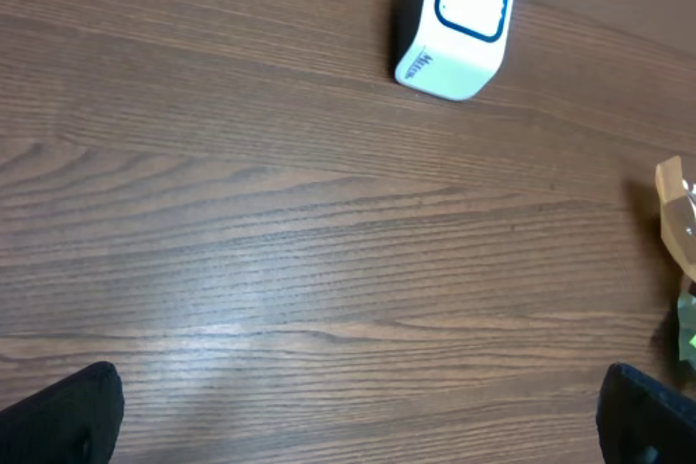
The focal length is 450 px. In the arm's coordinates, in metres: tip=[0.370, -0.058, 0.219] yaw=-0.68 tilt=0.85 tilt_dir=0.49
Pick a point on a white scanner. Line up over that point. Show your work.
White scanner: at (454, 13)
Going straight down, the gripper lands at: (207, 374)
Error right in the image ≈ 0.159 m
Error up in the image ≈ 0.291 m
Image right, in the arm's axes = (cos(yaw), sin(yaw)) = (cos(-0.68), sin(-0.68)) = (0.778, -0.629)
Image up, in the arm's axes = (-sin(yaw), cos(yaw)) = (0.629, 0.778)
Move = error right * image right + error up * image up = 0.159 * (0.778, -0.629) + 0.291 * (0.629, 0.778) = (0.307, 0.126) m
New position = tip + move = (0.370, -0.058) + (0.307, 0.126) = (0.677, 0.068) m
Distance to move = sqrt(0.307^2 + 0.126^2) = 0.332 m
Already lined up (within 0.02 m)? 0.332 >= 0.02, so no
